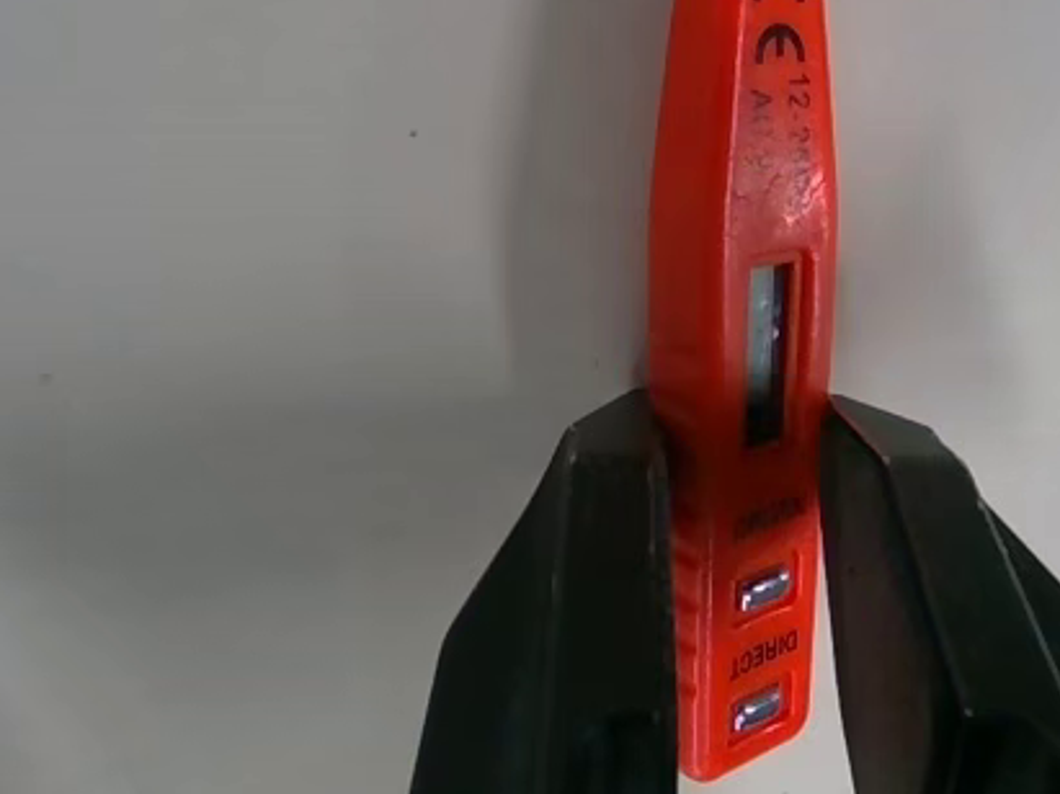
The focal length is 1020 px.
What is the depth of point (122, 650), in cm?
9.7
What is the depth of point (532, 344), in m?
0.096
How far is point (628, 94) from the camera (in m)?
0.090
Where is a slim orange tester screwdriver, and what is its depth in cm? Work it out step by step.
Pixel: (741, 248)
Opposite edges: (647, 265), (833, 270)
Size in the image = sqrt((833 - 647)**2 + (270 - 265)**2) = 186 px
Actual size ~ 1.6 cm
Depth = focal length * actual size / size in the image = 1020 * 1.6 / 186 = 8.8 cm
